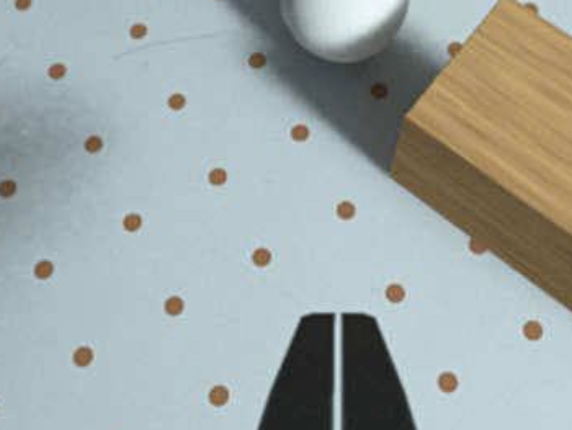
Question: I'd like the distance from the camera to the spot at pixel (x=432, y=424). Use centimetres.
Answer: 15.0

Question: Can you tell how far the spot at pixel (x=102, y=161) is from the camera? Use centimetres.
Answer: 18.6

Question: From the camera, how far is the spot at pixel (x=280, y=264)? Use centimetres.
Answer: 16.9

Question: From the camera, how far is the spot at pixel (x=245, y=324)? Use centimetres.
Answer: 16.5

